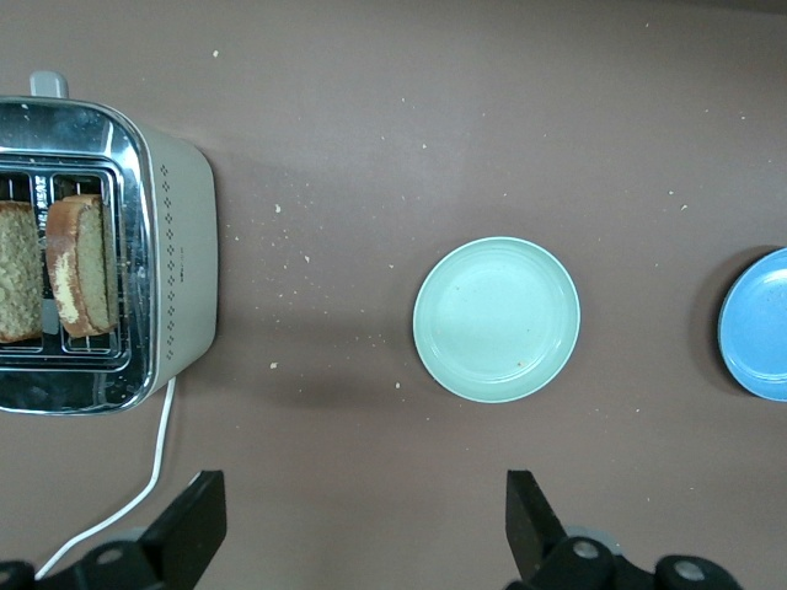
<question>From the slice, is the gripper toward the left or right edge of the image?</question>
<answer>right</answer>
<question>Which sideways direction is toward the toaster for the gripper, left or right?</question>
<answer>left</answer>
<question>Toward the slice in the image: is the toaster moved up or down?</question>
<answer>down</answer>
<question>moving the gripper 4.7 in forward: do the fingertips end up past the slice? Return a boolean.</question>
<answer>false</answer>
